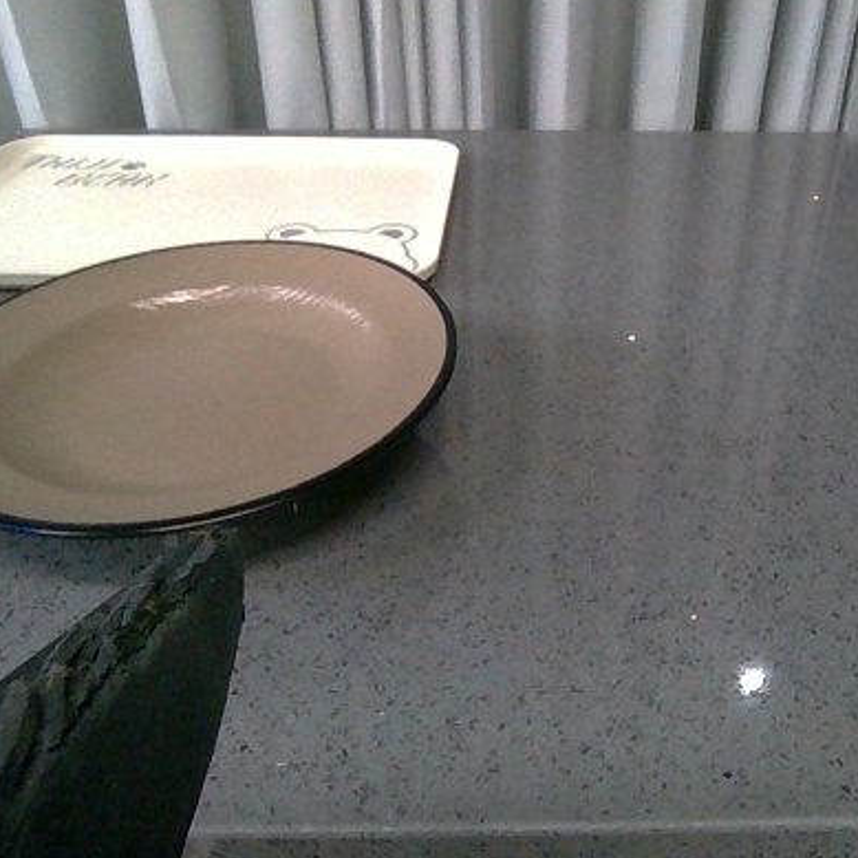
| end effector to the tan plate at pixel (170, 389) axial (centimeters) | 26 |
| sideways move to the tan plate at pixel (170, 389) (centimeters) | 16 left |
